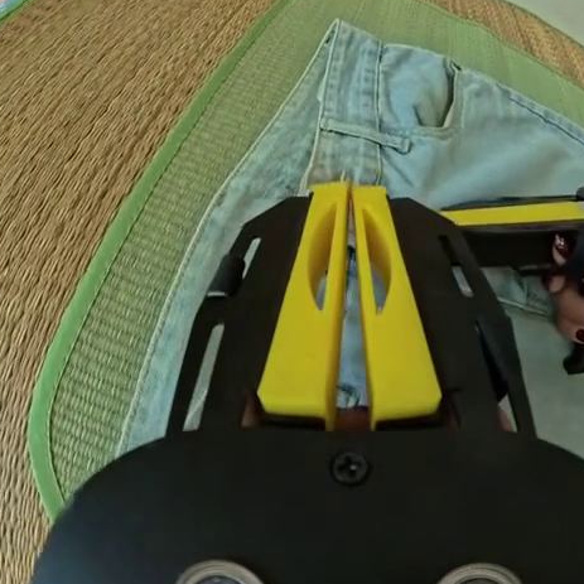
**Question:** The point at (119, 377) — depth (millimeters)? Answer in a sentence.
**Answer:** The range from the camera to the point at (119, 377) is 202 mm.

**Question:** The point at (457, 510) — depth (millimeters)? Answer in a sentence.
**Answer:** The range from the camera to the point at (457, 510) is 48 mm.

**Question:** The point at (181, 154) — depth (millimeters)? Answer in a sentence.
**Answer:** The range from the camera to the point at (181, 154) is 258 mm.

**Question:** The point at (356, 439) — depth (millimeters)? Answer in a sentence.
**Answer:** The range from the camera to the point at (356, 439) is 59 mm.

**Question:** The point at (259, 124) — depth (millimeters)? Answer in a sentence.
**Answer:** The range from the camera to the point at (259, 124) is 282 mm.

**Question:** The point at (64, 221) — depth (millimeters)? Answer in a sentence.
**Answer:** The range from the camera to the point at (64, 221) is 224 mm.

